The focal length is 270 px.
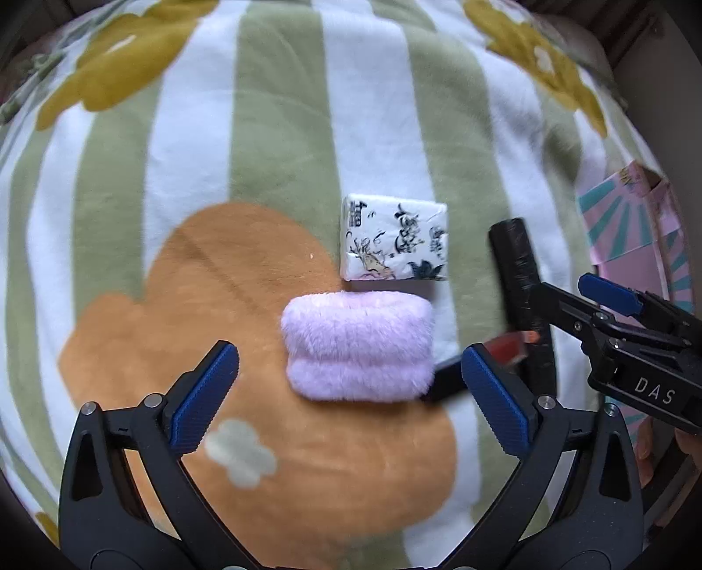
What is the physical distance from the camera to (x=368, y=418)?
0.475ft

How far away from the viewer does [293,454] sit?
132 mm

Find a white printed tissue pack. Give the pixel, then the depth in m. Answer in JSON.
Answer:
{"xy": [395, 239], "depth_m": 0.144}

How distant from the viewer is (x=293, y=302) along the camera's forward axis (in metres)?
0.137

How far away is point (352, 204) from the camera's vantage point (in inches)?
5.51

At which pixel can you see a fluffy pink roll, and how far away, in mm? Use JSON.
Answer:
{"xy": [358, 347], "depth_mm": 119}

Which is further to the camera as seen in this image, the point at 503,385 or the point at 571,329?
the point at 571,329

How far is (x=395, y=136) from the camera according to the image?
0.174m

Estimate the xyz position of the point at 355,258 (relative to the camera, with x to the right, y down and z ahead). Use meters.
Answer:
(0.002, -0.006, 0.140)

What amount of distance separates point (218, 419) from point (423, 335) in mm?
127

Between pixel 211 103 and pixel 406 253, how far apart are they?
170 mm

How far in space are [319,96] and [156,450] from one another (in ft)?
0.687

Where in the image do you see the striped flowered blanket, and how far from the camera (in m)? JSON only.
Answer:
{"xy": [280, 144], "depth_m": 0.157}

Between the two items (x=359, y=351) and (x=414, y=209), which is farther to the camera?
(x=414, y=209)

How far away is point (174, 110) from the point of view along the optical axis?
140mm

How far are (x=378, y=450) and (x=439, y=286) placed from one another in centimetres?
11.4

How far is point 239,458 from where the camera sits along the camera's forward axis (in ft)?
0.410

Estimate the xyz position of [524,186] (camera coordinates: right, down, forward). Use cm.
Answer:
(15.3, -7.3, 19.4)

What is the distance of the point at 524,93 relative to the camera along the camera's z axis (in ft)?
0.594

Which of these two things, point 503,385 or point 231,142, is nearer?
point 503,385
